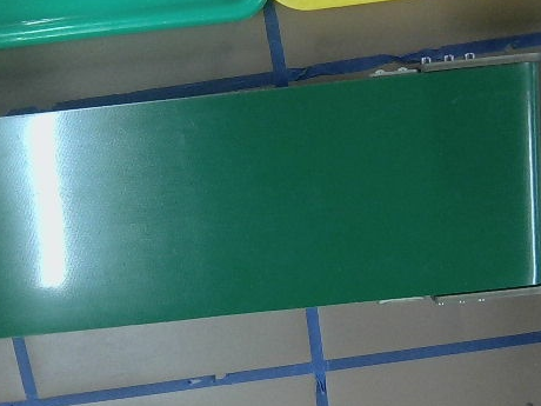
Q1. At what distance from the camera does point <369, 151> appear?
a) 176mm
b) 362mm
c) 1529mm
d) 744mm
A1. b

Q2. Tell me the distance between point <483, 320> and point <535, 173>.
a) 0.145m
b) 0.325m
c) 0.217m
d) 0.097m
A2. a

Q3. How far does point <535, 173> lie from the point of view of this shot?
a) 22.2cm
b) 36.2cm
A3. b

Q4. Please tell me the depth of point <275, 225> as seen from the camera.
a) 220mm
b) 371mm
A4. b

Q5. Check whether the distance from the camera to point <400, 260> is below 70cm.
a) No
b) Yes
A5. b

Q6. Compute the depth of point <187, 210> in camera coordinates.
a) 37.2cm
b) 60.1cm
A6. a

